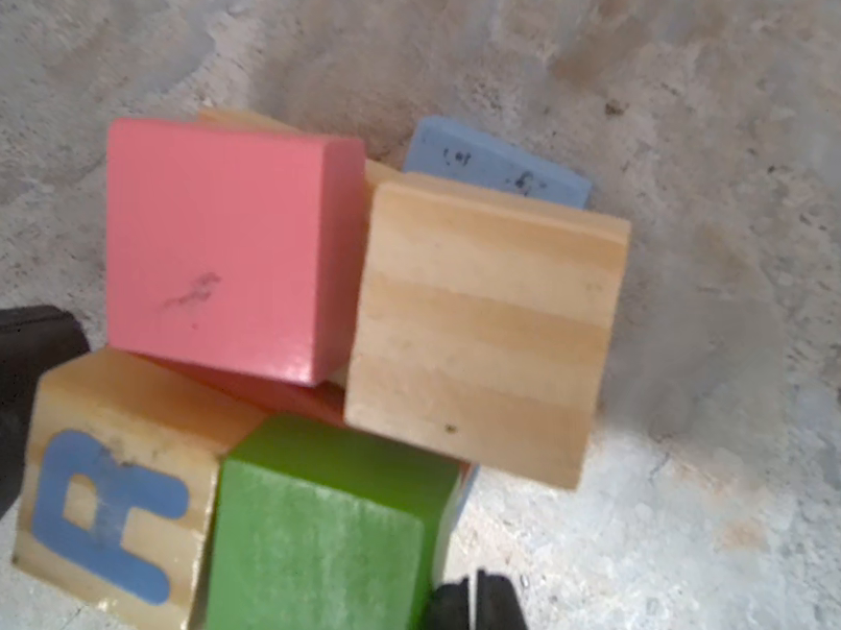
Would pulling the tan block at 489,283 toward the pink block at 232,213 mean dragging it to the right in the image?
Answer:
No
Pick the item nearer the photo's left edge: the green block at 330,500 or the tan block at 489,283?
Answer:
The green block
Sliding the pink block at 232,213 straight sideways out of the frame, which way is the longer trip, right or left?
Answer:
Right
